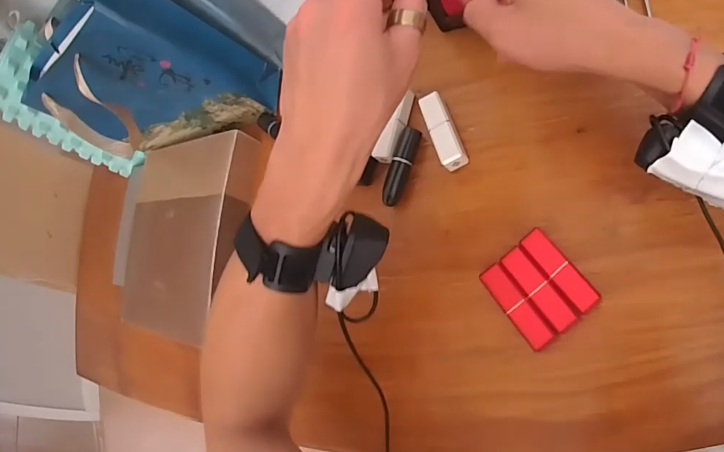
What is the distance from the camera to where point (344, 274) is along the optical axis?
0.304 metres

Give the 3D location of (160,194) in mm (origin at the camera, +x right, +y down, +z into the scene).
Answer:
(-290, -38, 584)

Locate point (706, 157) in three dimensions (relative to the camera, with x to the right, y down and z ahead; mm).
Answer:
(194, -38, 197)

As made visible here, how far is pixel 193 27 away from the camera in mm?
432

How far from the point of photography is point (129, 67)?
41.6 centimetres

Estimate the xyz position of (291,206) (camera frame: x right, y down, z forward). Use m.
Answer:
(-0.043, -0.011, 0.266)

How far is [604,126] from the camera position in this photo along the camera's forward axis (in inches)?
12.89

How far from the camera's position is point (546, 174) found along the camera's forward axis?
34.3 centimetres

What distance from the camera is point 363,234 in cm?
30.3

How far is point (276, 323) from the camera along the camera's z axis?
0.956ft

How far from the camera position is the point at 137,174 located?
0.660 meters

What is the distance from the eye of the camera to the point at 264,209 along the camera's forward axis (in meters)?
0.276
